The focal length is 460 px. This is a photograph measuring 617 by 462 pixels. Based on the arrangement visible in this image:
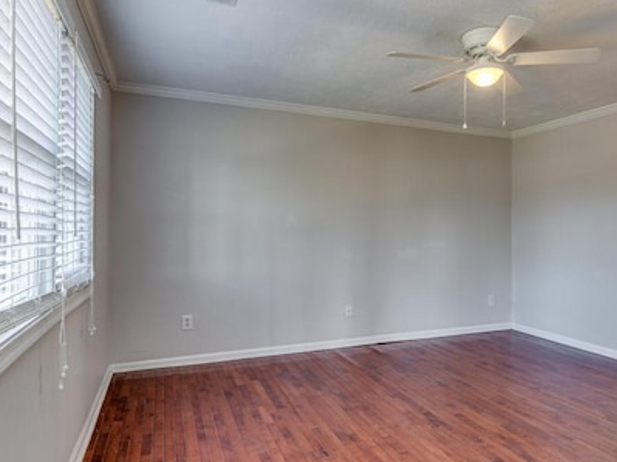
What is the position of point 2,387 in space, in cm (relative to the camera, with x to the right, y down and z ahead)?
(-86, 44, 147)

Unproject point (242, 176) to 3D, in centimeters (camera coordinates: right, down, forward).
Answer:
(-59, -51, 442)

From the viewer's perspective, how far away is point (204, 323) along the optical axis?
4.36 m

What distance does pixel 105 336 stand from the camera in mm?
3844

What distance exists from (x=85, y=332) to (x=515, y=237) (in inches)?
179

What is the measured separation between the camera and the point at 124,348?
4.17m

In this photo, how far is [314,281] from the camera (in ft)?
15.3

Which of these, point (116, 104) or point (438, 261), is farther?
point (438, 261)

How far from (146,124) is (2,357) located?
10.1 feet

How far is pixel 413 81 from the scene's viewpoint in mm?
3618

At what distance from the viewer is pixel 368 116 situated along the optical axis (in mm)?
4773

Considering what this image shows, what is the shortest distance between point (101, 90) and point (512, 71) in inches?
116

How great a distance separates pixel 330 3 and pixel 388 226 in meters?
2.86

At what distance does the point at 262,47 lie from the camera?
3096 mm

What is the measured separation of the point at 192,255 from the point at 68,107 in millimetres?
2121

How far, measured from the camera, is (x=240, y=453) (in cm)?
262

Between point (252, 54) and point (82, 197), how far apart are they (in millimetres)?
1414

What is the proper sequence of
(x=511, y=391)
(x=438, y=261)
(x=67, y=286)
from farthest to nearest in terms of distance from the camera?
(x=438, y=261) → (x=511, y=391) → (x=67, y=286)

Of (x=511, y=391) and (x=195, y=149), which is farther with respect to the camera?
(x=195, y=149)

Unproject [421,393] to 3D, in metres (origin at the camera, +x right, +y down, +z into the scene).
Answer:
(0.85, 1.21, 3.40)

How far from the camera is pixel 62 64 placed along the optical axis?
7.29 feet

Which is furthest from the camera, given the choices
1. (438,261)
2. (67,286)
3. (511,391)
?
(438,261)
